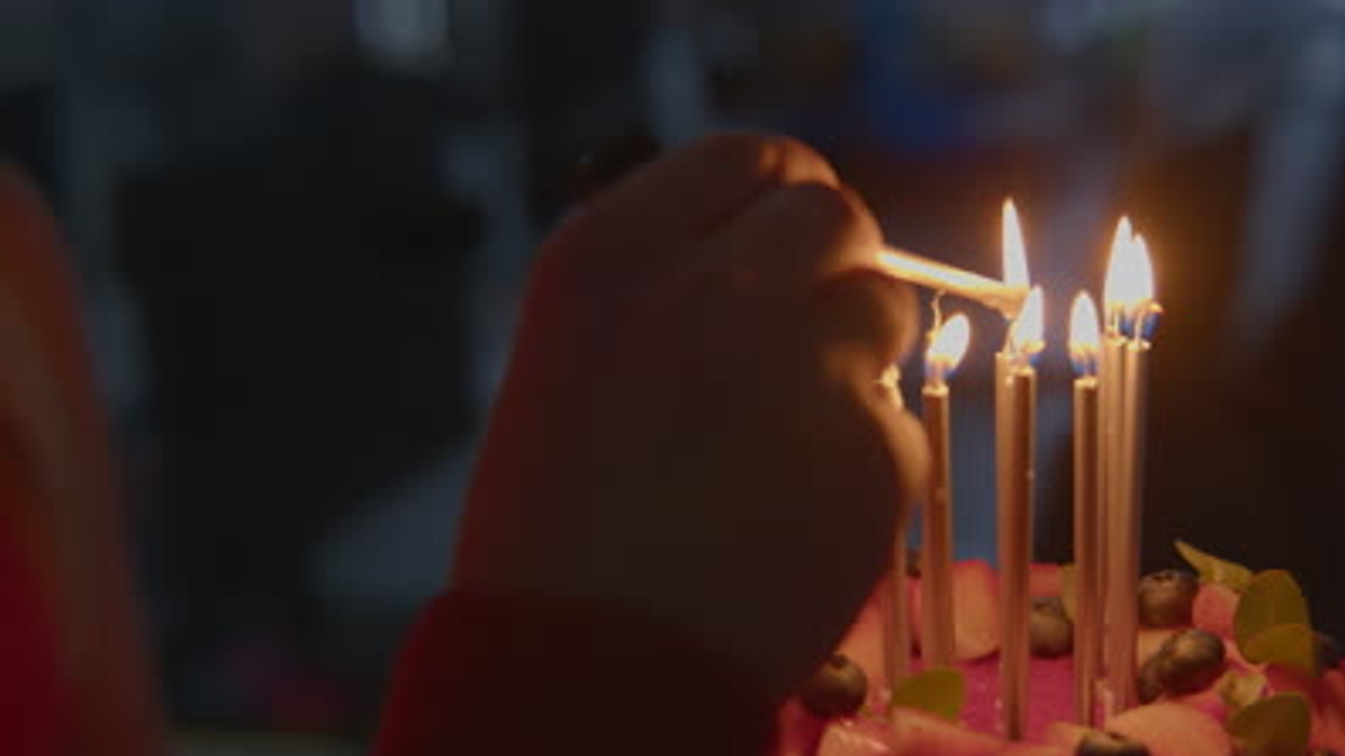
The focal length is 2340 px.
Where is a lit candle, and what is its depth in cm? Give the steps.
Pixel: (1018, 476)
Edge pixels: (1011, 205), (1011, 733)
Size in the image = 733 - 205 = 528 px
Real size ≈ 11.5 cm
Depth = focal length × real size / size in the image = 2340 × 11.5 / 528 = 51.0 cm
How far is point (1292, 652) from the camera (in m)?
0.533
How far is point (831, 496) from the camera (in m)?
0.443
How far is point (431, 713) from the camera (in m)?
0.426
